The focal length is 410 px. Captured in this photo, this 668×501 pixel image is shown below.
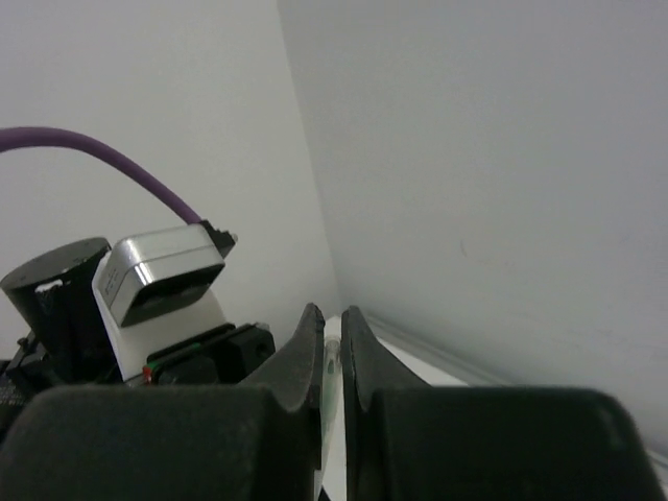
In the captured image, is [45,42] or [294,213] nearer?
[45,42]

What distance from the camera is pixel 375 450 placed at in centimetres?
4.4

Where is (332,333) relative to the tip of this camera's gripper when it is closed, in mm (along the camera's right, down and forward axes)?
(-12, 143, 702)

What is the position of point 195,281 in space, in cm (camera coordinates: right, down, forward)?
(-6.6, 1.3, 18.8)

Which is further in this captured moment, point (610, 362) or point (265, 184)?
point (265, 184)

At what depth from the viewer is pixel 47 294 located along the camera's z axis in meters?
0.21

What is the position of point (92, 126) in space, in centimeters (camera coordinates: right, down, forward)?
(-38.0, -19.5, 62.5)

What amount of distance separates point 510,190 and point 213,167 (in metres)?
0.52

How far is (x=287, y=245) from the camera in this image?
2.966ft

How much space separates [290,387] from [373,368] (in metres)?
0.02

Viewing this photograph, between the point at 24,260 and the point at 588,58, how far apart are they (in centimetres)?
78.8

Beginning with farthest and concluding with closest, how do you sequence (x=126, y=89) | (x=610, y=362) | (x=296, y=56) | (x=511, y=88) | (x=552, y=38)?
(x=296, y=56), (x=126, y=89), (x=610, y=362), (x=511, y=88), (x=552, y=38)

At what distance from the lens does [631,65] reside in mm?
409

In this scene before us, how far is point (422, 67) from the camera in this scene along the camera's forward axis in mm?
592

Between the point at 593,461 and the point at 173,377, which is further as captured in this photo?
the point at 173,377

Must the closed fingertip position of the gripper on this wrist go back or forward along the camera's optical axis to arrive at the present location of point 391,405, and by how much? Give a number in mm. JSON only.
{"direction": "back", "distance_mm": 114}

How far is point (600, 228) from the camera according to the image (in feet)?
1.62

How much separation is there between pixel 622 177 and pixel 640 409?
12.56 inches

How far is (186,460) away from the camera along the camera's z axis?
0.101 feet

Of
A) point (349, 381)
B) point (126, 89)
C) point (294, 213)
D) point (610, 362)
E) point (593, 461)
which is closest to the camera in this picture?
point (593, 461)

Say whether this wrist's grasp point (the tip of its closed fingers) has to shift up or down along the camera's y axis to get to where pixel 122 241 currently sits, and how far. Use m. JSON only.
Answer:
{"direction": "up", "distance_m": 0.028}

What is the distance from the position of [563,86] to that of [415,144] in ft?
0.78

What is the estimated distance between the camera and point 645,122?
16.47 inches

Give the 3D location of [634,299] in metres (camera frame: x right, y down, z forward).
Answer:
(0.360, 0.056, 0.496)

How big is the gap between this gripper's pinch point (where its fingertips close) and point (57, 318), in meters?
0.16

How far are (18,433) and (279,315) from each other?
3.016ft

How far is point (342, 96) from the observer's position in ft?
2.42
